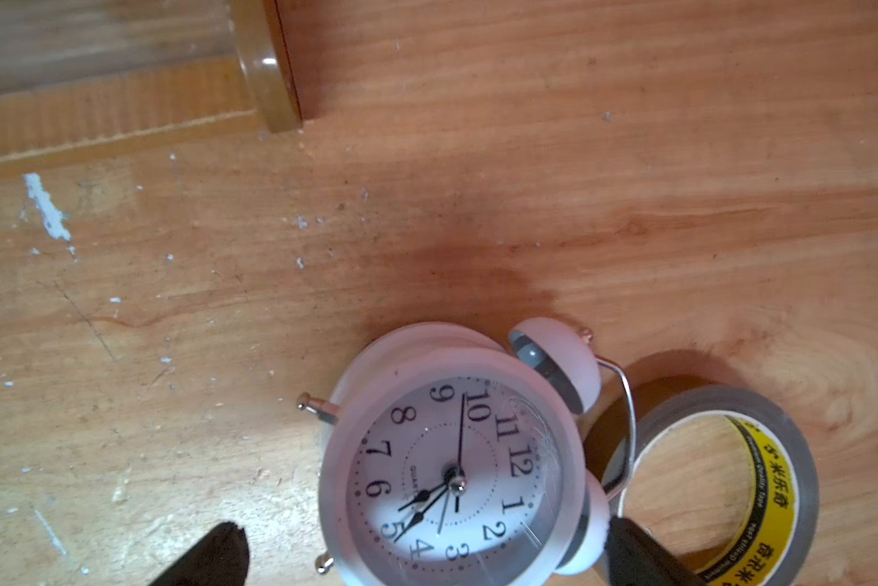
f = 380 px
To pass between the tape roll near column 750, row 572 and the white round clock near column 462, row 500 without going around either, which side of the white round clock near column 462, row 500 should the fingers skim past, right or left?

right

Would the white round clock near column 462, row 500 need a longer hook than the tape roll near column 750, row 572 to pull it in to the camera?

no

From the camera's angle, does the white round clock near column 462, row 500 head right if it's pushed at the tape roll near column 750, row 572?

yes

